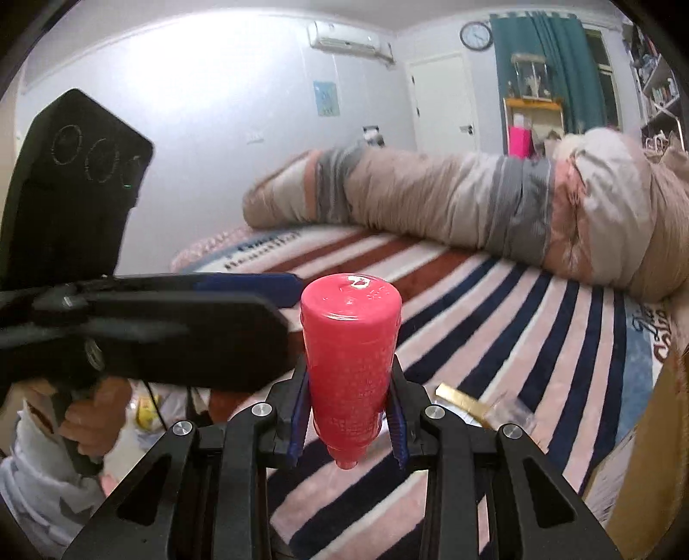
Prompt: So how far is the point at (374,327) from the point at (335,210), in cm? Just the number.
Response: 82.6

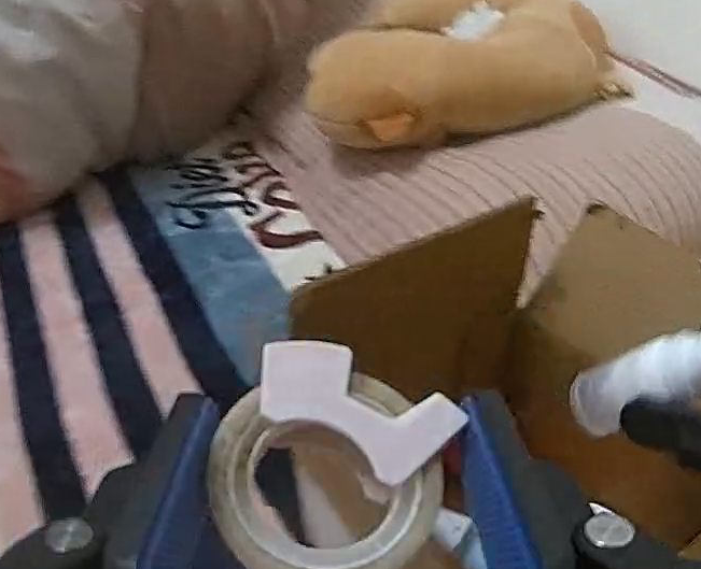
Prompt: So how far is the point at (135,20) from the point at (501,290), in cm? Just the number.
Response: 41.4

